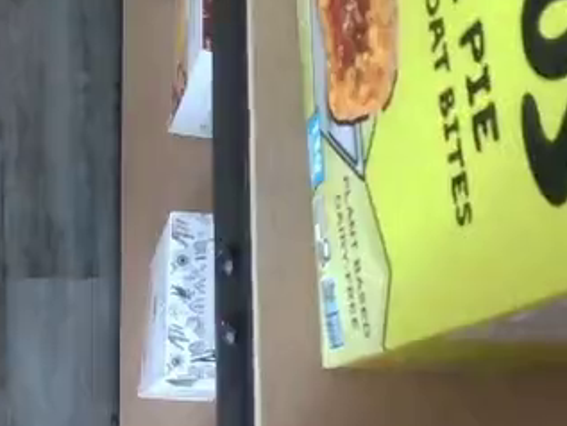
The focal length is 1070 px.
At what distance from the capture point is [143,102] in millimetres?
976

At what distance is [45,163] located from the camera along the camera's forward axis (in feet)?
3.333

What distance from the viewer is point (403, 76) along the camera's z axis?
0.730 ft

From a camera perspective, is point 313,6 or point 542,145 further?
point 313,6

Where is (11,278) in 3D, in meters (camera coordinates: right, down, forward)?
(-0.250, 0.060, 0.982)

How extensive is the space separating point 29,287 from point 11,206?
0.078 m

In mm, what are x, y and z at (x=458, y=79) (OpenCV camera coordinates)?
(32, -24, 197)

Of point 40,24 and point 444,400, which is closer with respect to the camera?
point 444,400

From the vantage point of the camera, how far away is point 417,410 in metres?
0.283

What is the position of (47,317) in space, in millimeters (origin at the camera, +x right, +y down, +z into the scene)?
(-217, 96, 980)

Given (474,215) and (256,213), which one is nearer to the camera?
(474,215)

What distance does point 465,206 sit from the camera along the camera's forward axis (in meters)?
0.197

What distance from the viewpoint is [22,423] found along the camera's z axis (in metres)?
0.951

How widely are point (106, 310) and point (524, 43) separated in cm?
85.0

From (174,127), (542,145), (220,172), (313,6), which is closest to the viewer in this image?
(542,145)

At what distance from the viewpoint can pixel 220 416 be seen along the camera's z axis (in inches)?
12.60

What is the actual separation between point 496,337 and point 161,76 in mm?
797

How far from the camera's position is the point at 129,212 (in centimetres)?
94.8

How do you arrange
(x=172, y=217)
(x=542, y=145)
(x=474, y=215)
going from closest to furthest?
(x=542, y=145)
(x=474, y=215)
(x=172, y=217)

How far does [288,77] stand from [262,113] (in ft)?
0.042

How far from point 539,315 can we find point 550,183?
0.091 feet

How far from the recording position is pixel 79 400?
3.169 ft

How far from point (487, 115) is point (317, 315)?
110 millimetres
